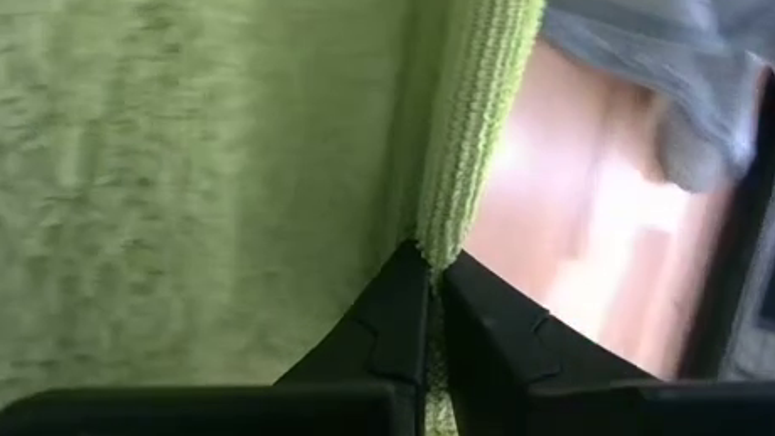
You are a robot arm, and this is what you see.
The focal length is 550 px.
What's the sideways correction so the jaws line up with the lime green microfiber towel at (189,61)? Left 1.6 inches.
